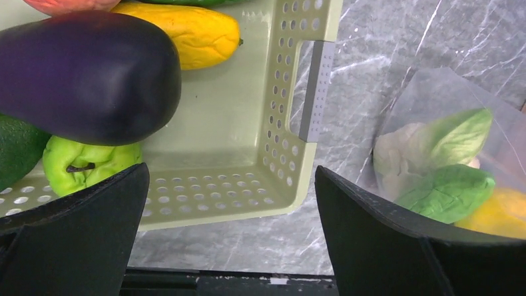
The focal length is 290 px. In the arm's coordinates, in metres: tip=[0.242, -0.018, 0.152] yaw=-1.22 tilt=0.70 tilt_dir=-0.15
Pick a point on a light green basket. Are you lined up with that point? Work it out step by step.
Light green basket: pixel (278, 103)
Where the gripper would land, going straight down: (181, 116)
Offset right in the picture ~ 0.086 m
Offset up in the picture ~ 0.013 m
Picture right, in the arm's axes = (cos(yaw), sin(yaw)) = (cos(-1.22), sin(-1.22)) = (0.344, -0.939)
Picture up, in the arm's axes = (-sin(yaw), cos(yaw)) = (0.939, 0.344)
Move = offset right * picture right + offset up * picture up = 0.086 * (0.344, -0.939) + 0.013 * (0.939, 0.344) = (0.042, -0.076) m
Target = tip + move = (0.242, -0.018) + (0.042, -0.076) = (0.284, -0.094) m
Length of the move = sqrt(0.042**2 + (-0.076)**2) = 0.087 m
Lined up (within 0.02 m)? 0.087 >= 0.02, so no
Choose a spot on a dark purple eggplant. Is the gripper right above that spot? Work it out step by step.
Dark purple eggplant: pixel (74, 76)
Where the gripper would land, going straight down: (181, 116)
Offset right in the picture ~ -0.070 m
Offset up in the picture ~ 0.048 m
Picture right, in the arm's axes = (cos(yaw), sin(yaw)) = (cos(-1.22), sin(-1.22)) = (0.344, -0.939)
Picture up, in the arm's axes = (-sin(yaw), cos(yaw)) = (0.939, 0.344)
Move = offset right * picture right + offset up * picture up = -0.070 * (0.344, -0.939) + 0.048 * (0.939, 0.344) = (0.021, 0.082) m
Target = tip + move = (0.242, -0.018) + (0.021, 0.082) = (0.263, 0.064) m
Length of the move = sqrt(0.021**2 + 0.082**2) = 0.085 m
Lined up (within 0.02 m)? 0.085 >= 0.02, so no
